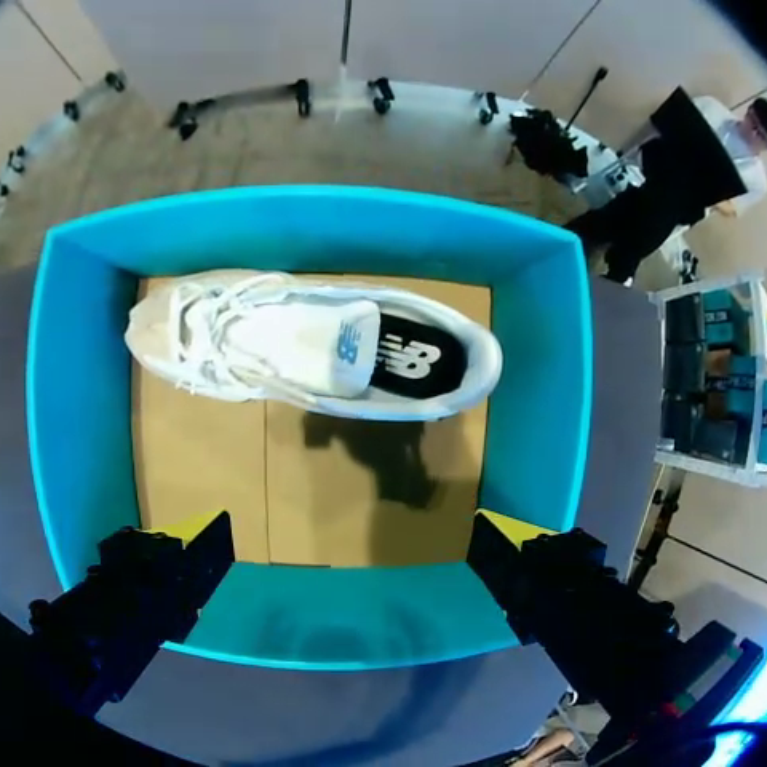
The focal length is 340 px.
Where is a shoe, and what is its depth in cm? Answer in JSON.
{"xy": [347, 350], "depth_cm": 20.7}
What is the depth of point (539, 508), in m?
0.213
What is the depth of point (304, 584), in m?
0.273
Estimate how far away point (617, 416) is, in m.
0.332
